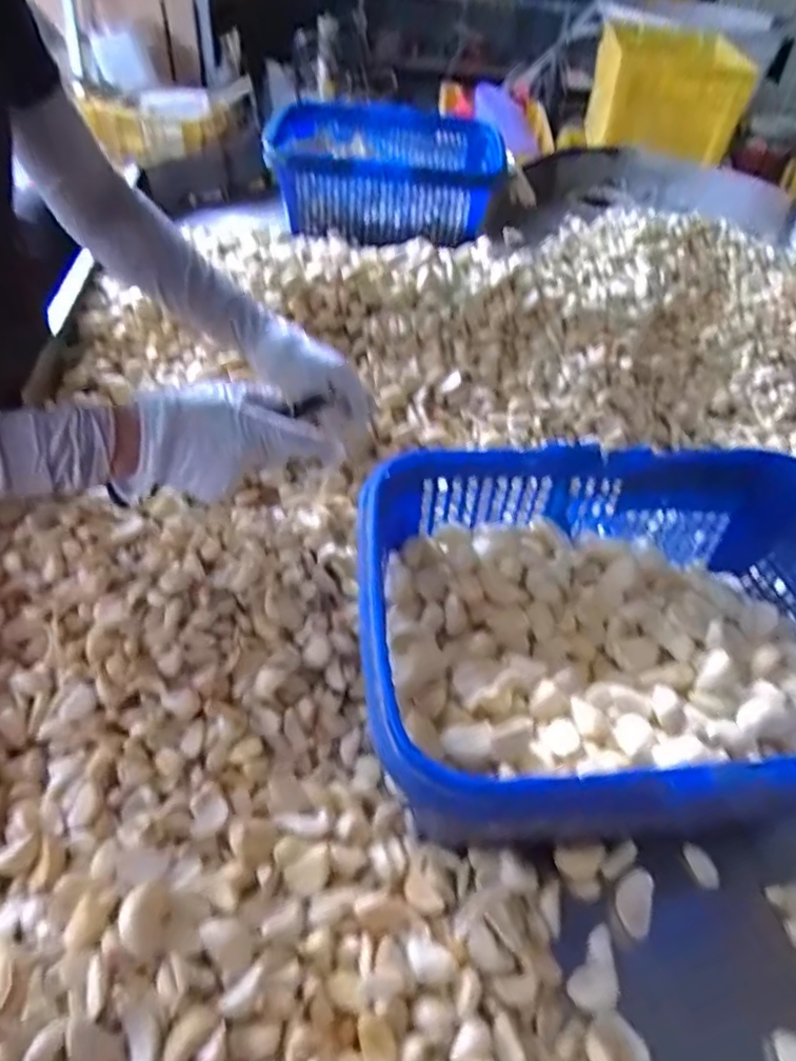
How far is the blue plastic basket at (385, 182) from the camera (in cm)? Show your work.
Opposite edges: (265, 163), (507, 169)
Real size ≈ 37.0 cm
Size in the image = √((507 - 265)² + (169 - 163)²) = 242 px
Focal length ≈ 640 px
Distance from the camera = focal length · real size / size in the image = 640 · 37.0 / 242 = 97.9 cm
